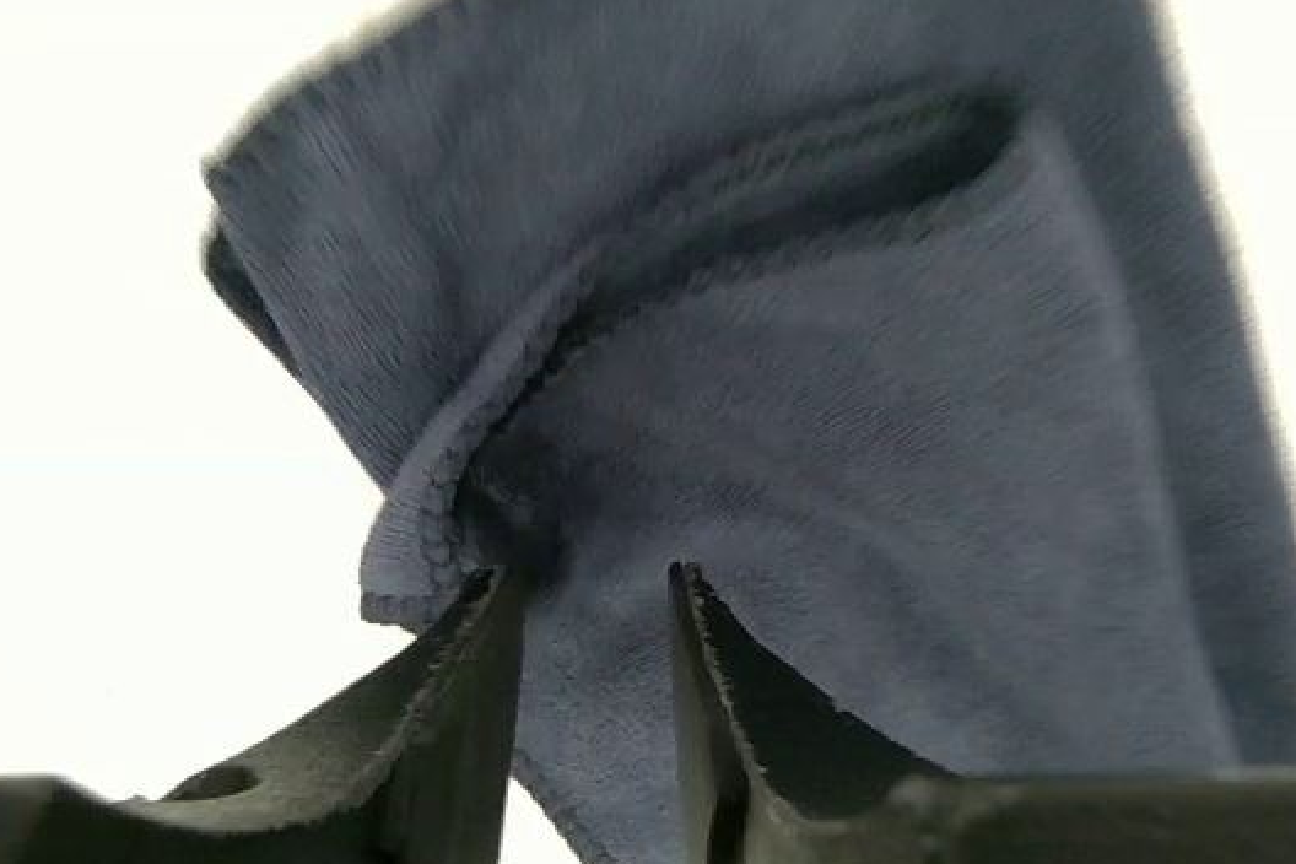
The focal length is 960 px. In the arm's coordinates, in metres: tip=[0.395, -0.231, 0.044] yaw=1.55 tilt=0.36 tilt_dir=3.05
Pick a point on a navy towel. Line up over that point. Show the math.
Navy towel: pixel (764, 241)
Where the gripper would land: (600, 503)
Gap right in the image ≈ 0.026 m
Gap up in the image ≈ 0.046 m
Image right, in the arm's axes = (cos(yaw), sin(yaw)) = (cos(1.55), sin(1.55)) = (0.021, 1.000)
Image up, in the arm's axes = (-sin(yaw), cos(yaw)) = (-1.000, 0.021)
Move = gap right × image right + gap up × image up = 0.026 × (0.021, 1.000) + 0.046 × (-1.000, 0.021) = (-0.045, 0.027) m
Goal = tip + move = (0.395, -0.231) + (-0.045, 0.027) = (0.350, -0.204) m
Distance to move = √((-0.045)² + 0.027²) = 0.052 m
Already lined up (within 0.02 m)? 0.052 ≥ 0.02, so no
